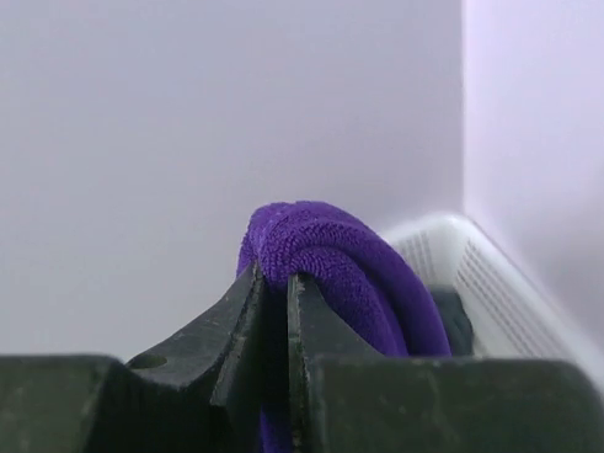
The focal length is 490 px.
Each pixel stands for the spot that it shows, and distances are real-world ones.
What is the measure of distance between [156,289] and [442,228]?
35.7 cm

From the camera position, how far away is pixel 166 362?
0.075 metres

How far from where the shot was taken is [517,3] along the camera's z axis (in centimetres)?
34.5

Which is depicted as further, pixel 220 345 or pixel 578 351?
pixel 578 351

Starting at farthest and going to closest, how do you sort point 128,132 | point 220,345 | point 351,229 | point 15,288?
point 15,288
point 128,132
point 351,229
point 220,345

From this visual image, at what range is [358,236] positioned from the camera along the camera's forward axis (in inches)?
5.27

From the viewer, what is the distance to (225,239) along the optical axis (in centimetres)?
54.6

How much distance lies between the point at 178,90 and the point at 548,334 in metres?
0.428

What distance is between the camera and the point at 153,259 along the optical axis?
533 mm

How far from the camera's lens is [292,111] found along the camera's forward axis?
45.7cm

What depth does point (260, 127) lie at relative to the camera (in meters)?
0.459

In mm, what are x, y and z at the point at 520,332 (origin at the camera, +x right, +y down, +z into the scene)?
(243, 118, 542)

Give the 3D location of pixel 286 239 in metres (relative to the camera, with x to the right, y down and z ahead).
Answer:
(-0.004, 0.003, 0.129)

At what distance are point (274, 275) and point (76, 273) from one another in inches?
17.88

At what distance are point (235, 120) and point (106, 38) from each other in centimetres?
12.9

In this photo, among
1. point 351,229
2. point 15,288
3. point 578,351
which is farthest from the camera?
point 15,288

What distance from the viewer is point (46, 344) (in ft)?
1.885

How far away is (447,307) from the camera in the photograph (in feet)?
2.025

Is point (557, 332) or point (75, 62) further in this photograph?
point (557, 332)

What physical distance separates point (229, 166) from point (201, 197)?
0.046 meters

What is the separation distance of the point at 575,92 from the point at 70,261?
1.574 ft

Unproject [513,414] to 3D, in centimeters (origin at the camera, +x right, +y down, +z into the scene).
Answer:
(1.4, 1.2, 3.2)

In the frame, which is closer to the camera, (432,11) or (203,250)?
(432,11)
